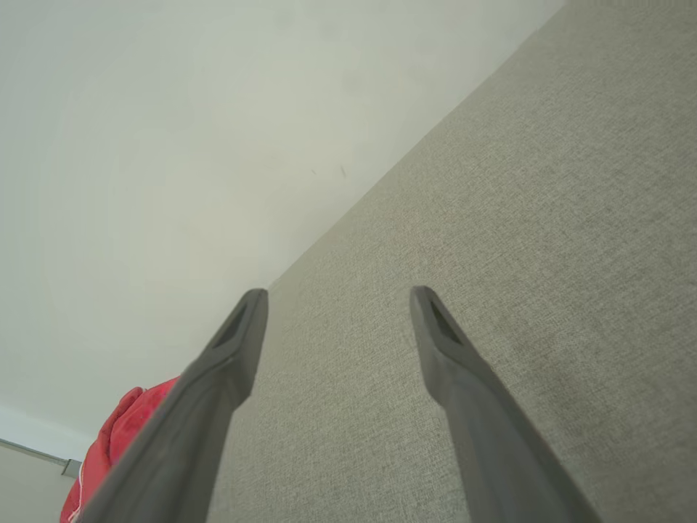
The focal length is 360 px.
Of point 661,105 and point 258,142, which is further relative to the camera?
point 258,142

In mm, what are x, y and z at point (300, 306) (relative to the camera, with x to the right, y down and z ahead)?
(-50, 47, 367)

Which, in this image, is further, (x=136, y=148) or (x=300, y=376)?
(x=136, y=148)

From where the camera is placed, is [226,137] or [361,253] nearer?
[361,253]

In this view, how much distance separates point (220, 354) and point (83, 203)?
0.711 m

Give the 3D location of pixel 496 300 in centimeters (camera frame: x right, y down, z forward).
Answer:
(8.0, 2.1, 18.8)

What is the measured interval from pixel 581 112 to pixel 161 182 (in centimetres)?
60.1

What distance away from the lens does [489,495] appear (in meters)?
0.057

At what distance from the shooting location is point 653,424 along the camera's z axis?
11.3cm

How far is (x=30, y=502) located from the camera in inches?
33.77

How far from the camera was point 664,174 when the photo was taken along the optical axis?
0.159 metres

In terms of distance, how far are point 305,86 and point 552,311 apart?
485mm

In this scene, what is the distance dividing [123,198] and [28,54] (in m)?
0.229

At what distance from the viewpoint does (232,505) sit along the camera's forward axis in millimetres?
262

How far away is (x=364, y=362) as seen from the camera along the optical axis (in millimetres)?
239

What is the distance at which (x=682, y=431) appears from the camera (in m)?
0.107

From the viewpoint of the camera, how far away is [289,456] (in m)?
0.243
